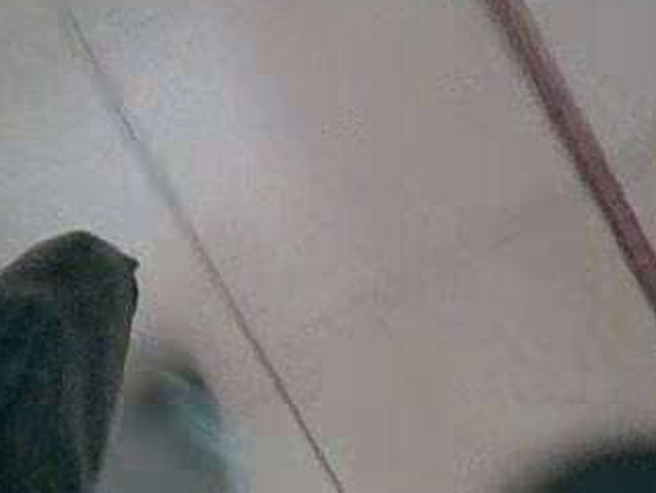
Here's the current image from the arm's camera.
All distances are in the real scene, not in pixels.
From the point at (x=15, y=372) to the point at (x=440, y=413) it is 63.1 centimeters.
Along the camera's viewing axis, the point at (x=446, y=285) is 66.7 centimeters out.
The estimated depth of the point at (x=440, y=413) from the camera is 67.4 centimeters.
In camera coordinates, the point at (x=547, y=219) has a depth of 66.9 centimeters.
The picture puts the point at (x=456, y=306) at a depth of 67.0 centimeters.
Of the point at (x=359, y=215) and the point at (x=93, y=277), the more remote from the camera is the point at (x=359, y=215).
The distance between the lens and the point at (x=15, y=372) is 6.7 centimeters.
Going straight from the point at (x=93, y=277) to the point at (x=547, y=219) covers 62.0 centimeters.
